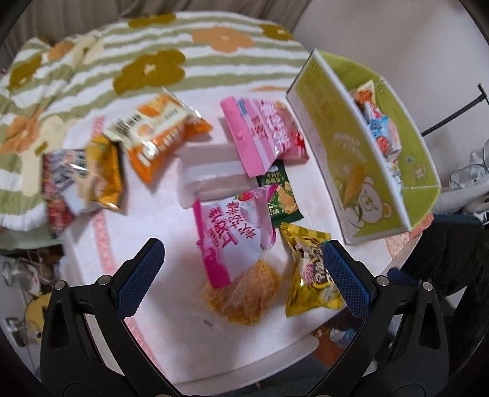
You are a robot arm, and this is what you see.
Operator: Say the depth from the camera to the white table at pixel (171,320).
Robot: Around 170 millimeters.
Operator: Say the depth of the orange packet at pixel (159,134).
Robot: Around 198 millimeters.
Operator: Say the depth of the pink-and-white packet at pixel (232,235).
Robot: Around 187 millimeters.
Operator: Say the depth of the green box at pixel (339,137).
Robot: Around 242 millimeters.
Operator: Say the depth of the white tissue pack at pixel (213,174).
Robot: Around 217 millimeters.
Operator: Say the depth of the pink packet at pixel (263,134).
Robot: Around 230 millimeters.
